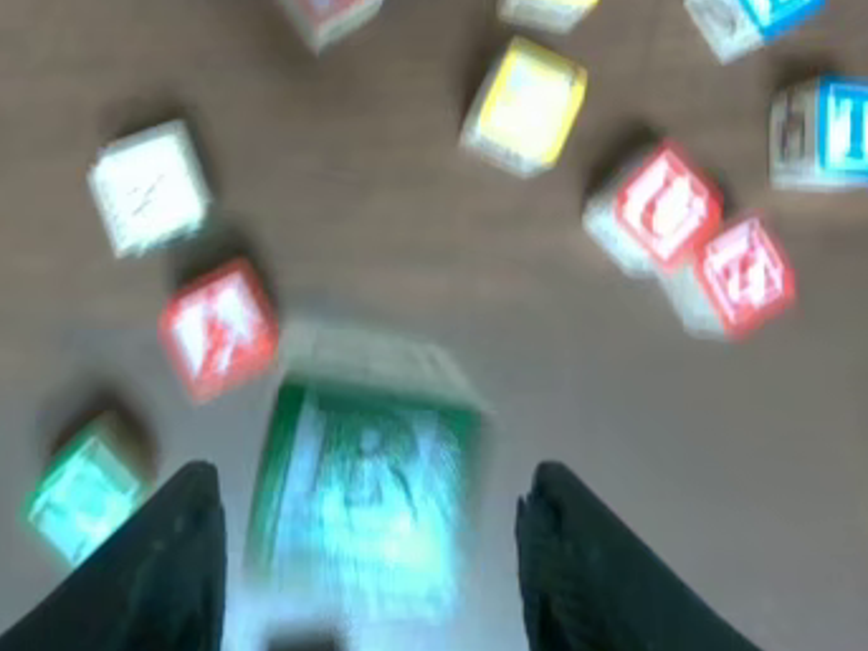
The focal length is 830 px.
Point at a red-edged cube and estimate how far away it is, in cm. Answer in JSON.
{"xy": [221, 333], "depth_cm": 26.4}
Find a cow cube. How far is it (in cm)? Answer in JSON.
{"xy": [148, 183], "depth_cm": 26.4}
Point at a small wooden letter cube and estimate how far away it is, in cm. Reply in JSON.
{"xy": [530, 100], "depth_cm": 27.8}
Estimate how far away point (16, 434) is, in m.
0.28
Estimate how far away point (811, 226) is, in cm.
31.7
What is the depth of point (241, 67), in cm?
30.1
